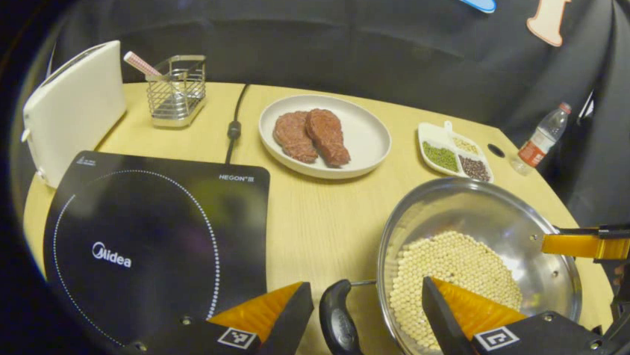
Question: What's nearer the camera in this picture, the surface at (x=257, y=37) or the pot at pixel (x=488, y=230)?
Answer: The pot at pixel (x=488, y=230).

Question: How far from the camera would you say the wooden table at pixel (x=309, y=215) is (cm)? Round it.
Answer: Around 28 centimeters.

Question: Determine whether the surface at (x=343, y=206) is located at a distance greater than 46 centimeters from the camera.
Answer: Nope.

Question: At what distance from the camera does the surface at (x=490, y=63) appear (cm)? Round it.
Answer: Around 48 centimeters.

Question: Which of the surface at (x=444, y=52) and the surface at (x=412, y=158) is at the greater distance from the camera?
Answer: The surface at (x=444, y=52).

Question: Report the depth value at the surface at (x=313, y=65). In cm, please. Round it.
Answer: Around 50 centimeters.

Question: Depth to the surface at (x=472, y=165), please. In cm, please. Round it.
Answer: Around 40 centimeters.

